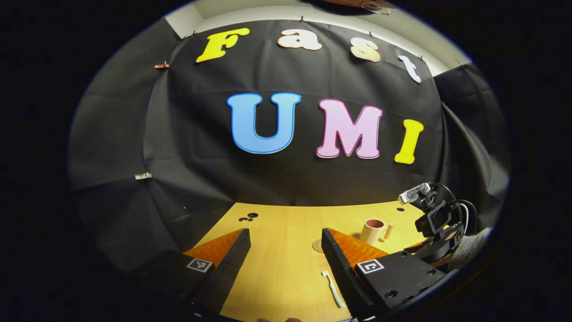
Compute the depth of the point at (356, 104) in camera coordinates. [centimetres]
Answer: The depth is 63.1 cm.
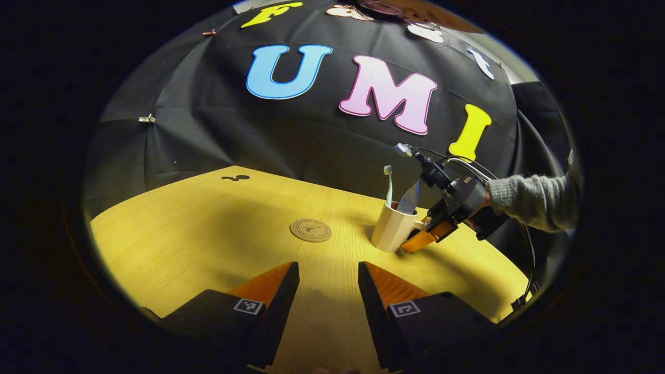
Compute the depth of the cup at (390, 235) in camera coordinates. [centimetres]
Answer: The depth is 30.7 cm.
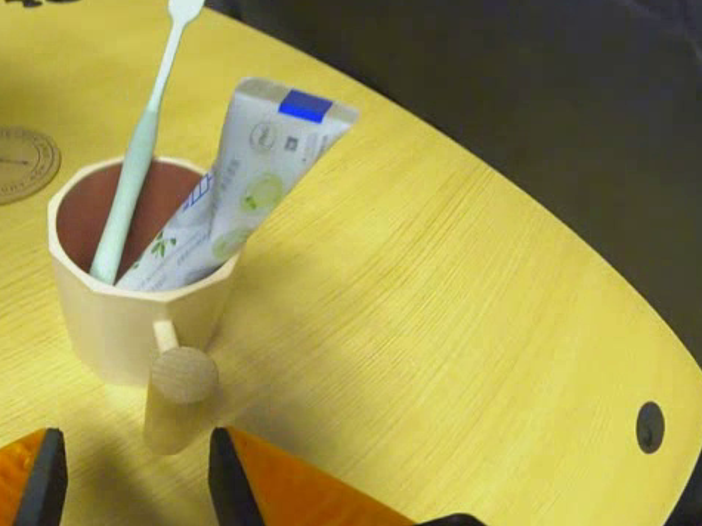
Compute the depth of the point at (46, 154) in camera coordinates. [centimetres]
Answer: The depth is 28.2 cm.
